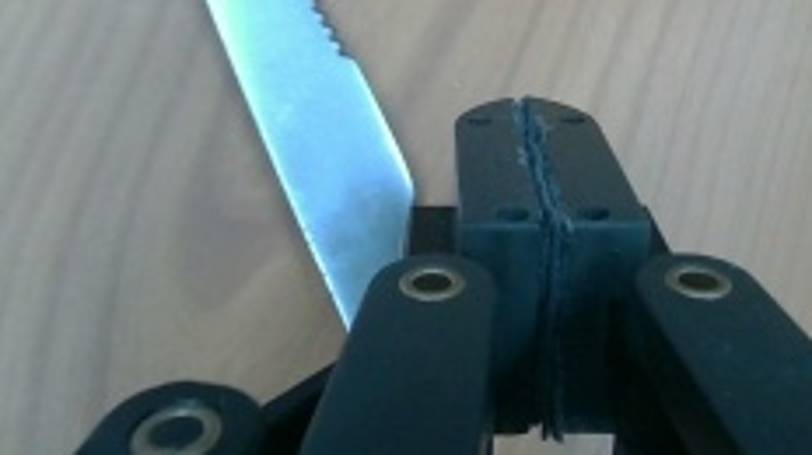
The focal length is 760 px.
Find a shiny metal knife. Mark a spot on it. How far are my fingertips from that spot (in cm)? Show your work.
Where the fingertips would meet: at (533, 206), depth ≈ 11.2 cm
Shiny metal knife: at (313, 106), depth ≈ 13.7 cm
Forward = object depth − fingertip depth = 13.7 − 11.2 = 2.5 cm
Right of the fingertips ≈ -3.7 cm
Down from the fingertips ≈ -1.8 cm
Total distance = √(forward² + right² + down²) = √(2.5² + (-3.7)² + (-1.8)²) = 4.8 cm
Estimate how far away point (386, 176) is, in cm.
13.5
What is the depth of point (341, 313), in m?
0.132
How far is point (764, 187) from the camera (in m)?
0.146
